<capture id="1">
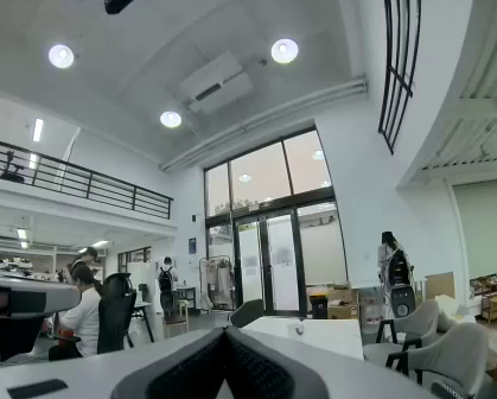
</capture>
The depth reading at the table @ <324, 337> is 2ft.
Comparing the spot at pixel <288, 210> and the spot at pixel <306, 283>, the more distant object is the spot at pixel <288, 210>.
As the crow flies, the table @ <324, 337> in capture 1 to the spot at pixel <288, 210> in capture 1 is 11ft.
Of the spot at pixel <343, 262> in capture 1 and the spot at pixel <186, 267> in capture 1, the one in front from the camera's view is the spot at pixel <343, 262> in capture 1.
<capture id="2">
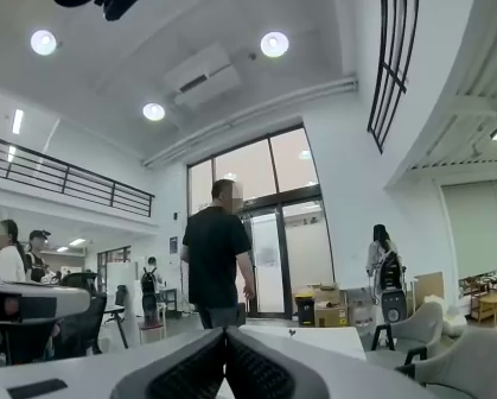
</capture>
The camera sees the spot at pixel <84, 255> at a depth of 18ft.
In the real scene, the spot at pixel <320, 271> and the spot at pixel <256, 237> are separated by 5ft, point to point.
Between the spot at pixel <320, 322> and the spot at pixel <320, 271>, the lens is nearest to the spot at pixel <320, 322>.
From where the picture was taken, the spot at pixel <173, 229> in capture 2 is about 14ft away.
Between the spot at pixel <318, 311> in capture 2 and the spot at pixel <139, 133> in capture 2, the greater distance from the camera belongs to the spot at pixel <139, 133> in capture 2.
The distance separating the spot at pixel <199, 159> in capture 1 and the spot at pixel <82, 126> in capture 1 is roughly 11ft.
